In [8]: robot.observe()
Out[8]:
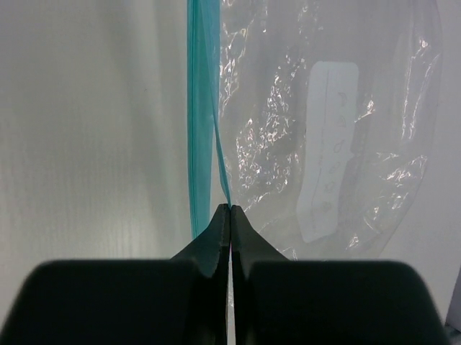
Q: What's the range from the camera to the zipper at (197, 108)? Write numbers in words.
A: Nineteen centimetres.
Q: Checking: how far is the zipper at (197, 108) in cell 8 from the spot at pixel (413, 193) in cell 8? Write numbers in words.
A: Twenty-six centimetres.
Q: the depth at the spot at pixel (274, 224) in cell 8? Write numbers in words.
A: Twenty-four centimetres.
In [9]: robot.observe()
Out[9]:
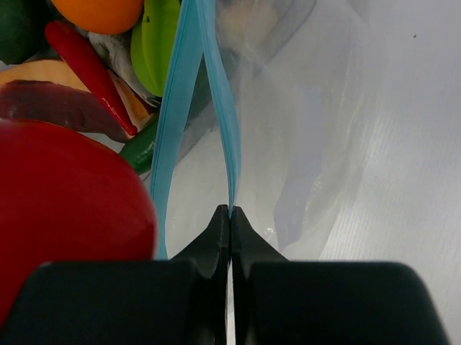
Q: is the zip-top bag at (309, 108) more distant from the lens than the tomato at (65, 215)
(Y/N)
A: Y.
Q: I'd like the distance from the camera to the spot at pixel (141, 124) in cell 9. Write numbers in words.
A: Twenty-nine centimetres.
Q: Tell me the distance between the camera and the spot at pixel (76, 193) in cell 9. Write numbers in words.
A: Eight centimetres.
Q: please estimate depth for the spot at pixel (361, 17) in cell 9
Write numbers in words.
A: Twenty-three centimetres.
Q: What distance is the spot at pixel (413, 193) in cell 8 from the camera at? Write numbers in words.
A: Thirty-one centimetres.
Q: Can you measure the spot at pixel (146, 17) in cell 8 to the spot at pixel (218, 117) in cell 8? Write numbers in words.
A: Seven centimetres.
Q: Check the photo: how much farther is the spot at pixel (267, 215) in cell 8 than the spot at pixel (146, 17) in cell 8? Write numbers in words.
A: Seven centimetres.
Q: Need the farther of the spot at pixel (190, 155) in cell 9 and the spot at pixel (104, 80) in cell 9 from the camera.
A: The spot at pixel (190, 155) in cell 9.
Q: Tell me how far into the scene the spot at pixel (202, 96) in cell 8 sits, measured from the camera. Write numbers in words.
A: Nineteen centimetres.
